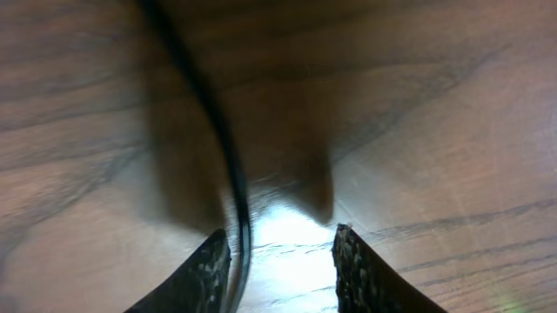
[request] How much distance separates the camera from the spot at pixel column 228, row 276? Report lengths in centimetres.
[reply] ~10.8 cm.
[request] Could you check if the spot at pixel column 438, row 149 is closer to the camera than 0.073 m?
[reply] No.
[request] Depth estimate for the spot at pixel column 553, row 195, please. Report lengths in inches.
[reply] ~4.3 in.
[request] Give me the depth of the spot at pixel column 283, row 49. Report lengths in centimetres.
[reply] ~8.3 cm.
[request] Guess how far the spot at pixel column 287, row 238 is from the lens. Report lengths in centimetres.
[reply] ~10.6 cm.
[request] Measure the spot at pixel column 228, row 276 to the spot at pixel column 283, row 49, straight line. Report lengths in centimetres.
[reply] ~8.4 cm.
